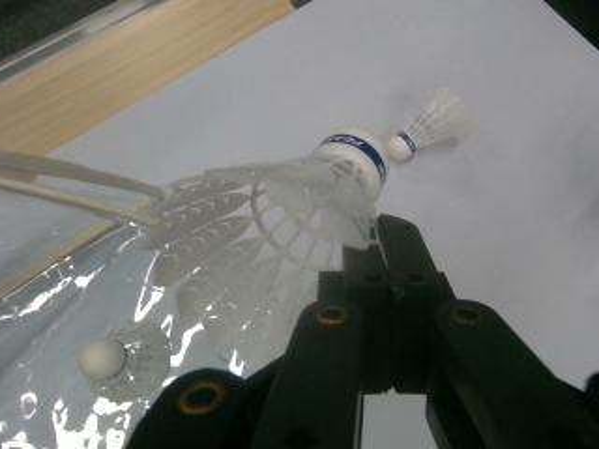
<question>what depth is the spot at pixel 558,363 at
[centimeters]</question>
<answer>Roughly 37.2 cm.</answer>
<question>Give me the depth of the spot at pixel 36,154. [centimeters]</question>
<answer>Roughly 39.6 cm.</answer>
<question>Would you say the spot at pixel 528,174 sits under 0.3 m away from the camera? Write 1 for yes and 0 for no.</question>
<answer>0</answer>
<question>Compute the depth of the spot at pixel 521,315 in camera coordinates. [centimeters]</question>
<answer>Roughly 38.1 cm.</answer>
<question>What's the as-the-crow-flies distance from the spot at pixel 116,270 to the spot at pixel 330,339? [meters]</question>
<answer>Roughly 0.332 m.</answer>
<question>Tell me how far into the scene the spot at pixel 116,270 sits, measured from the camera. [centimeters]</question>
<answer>Roughly 35.9 cm.</answer>
